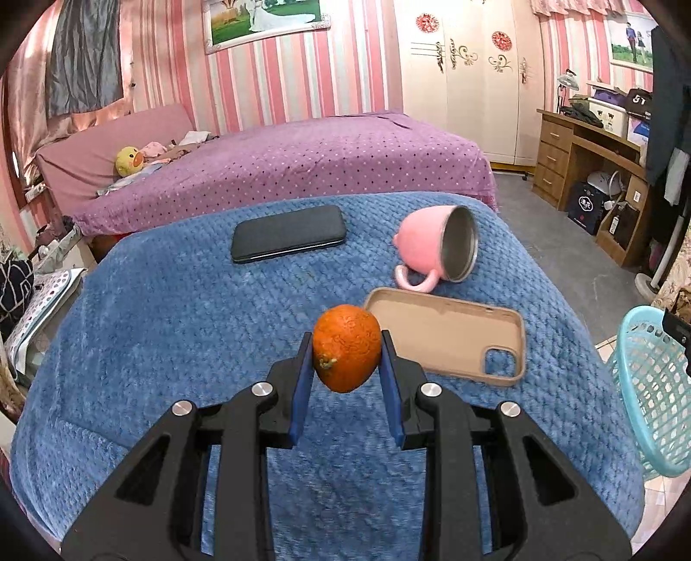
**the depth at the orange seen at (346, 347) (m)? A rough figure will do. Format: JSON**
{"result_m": 0.10}

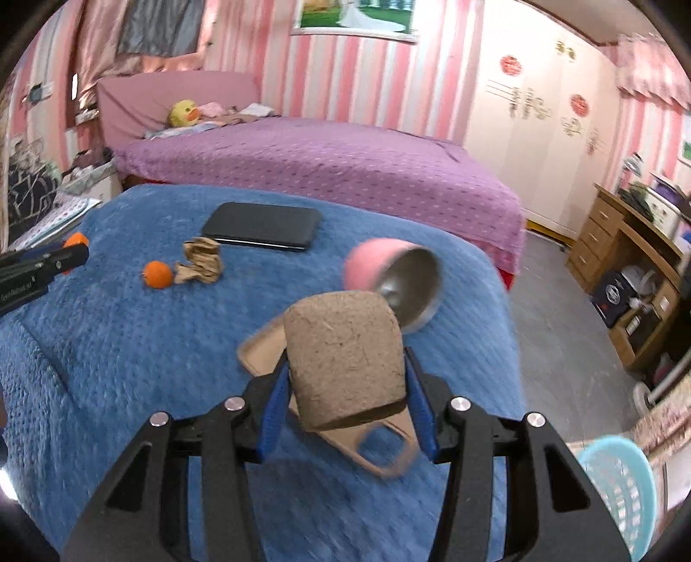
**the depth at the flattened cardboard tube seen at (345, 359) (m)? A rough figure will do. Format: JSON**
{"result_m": 0.10}

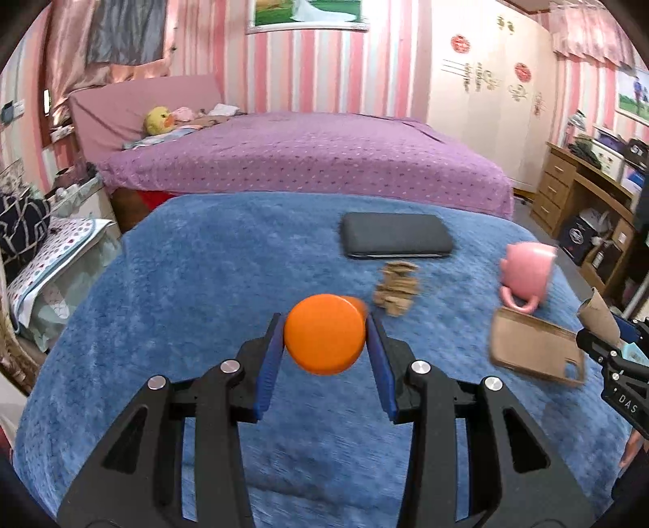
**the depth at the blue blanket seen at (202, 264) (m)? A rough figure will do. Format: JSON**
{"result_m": 0.27}

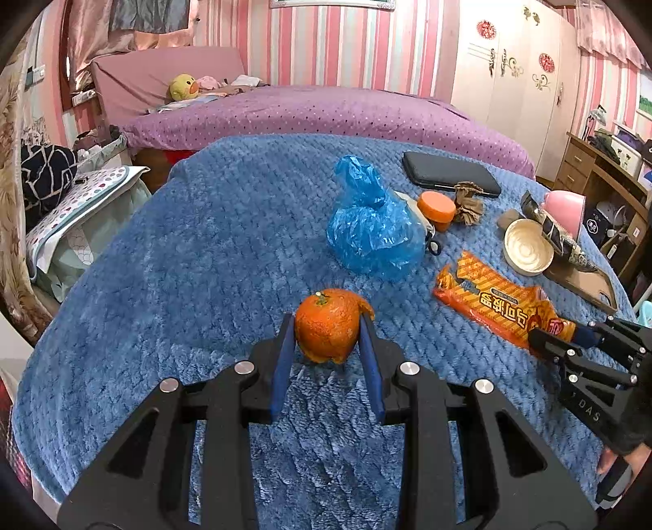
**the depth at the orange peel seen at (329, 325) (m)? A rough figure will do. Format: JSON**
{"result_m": 0.10}

